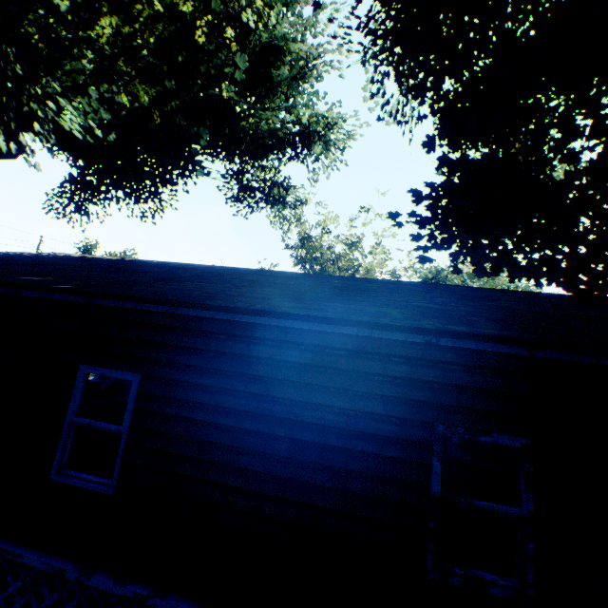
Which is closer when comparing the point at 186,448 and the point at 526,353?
the point at 526,353

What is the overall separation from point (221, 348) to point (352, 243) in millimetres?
22682

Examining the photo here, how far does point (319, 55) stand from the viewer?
22625 millimetres

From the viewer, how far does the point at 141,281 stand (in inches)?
171

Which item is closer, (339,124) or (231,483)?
(231,483)

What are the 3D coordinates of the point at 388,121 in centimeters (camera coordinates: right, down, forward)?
(340, -740, 1230)

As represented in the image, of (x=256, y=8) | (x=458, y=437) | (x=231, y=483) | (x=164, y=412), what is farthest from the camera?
(x=458, y=437)

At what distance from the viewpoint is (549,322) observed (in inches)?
130

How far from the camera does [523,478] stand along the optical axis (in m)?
3.32

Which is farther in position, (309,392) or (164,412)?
(164,412)

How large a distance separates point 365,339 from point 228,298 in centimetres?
179

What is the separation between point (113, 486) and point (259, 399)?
2.32 meters

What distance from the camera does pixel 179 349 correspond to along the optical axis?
14.2ft

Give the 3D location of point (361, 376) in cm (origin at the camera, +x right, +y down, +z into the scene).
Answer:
(72, 92, 383)

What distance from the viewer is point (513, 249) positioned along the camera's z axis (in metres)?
6.11

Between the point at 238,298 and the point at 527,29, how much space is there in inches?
358

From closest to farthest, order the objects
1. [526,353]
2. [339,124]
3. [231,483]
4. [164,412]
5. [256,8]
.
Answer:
[526,353]
[231,483]
[164,412]
[256,8]
[339,124]

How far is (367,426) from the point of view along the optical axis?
3.71 metres

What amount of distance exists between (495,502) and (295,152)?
25764 millimetres

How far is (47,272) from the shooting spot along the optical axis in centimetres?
470

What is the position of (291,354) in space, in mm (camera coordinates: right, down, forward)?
(-171, 676, 4043)

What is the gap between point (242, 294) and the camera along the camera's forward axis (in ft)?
12.5

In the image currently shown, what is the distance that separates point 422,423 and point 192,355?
10.3 feet
